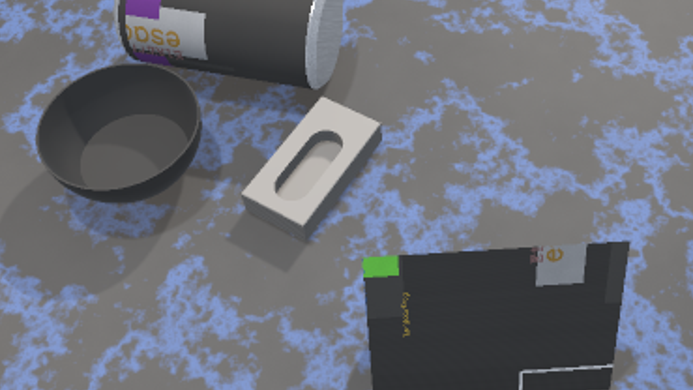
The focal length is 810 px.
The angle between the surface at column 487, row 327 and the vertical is 24 deg.
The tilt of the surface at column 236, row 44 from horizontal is 66 deg.
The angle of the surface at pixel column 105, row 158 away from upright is 90 deg.
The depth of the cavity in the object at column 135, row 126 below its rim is 3 cm.
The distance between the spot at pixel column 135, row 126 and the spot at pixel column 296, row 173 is 10 cm.
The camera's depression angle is 57 deg.
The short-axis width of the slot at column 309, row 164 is 2 cm.
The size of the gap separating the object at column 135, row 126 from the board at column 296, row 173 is 3 cm.
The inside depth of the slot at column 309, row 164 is 1 cm.
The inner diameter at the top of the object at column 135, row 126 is 8 cm.
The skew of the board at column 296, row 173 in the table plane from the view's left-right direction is 57 deg.
